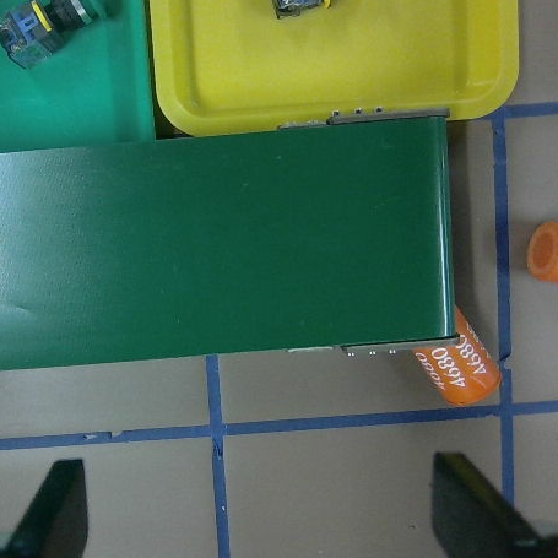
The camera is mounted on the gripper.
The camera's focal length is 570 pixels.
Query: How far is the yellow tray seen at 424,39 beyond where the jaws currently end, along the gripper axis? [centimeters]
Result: 30.1 centimeters
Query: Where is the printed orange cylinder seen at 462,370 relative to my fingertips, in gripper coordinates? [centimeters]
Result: Right by 16.9 centimeters, then down by 4.8 centimeters, then forward by 25.2 centimeters
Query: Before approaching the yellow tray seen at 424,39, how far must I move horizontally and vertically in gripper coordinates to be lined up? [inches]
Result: Right by 5.9 inches, then up by 7.8 inches
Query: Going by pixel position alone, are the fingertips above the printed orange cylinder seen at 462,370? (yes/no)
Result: No
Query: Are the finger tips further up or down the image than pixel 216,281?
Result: Down
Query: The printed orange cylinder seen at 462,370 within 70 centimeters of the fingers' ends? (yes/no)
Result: Yes
